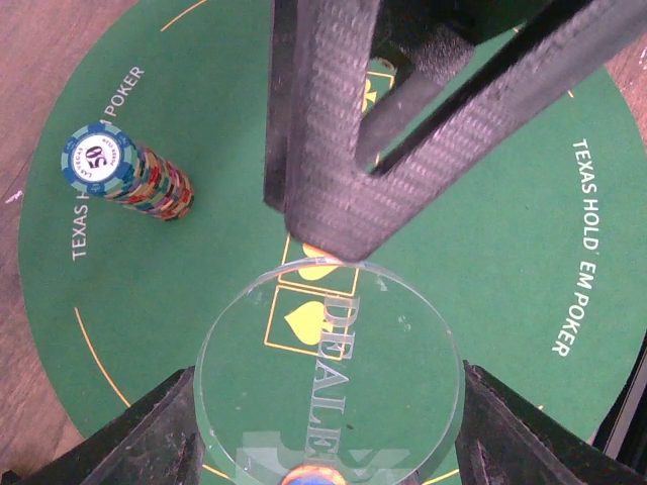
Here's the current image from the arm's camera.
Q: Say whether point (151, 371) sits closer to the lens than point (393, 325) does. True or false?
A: False.
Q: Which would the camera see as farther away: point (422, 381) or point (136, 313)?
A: Point (136, 313).
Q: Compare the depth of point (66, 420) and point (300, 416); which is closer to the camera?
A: Point (300, 416).
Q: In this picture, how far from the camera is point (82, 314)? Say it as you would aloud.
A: Eleven inches.
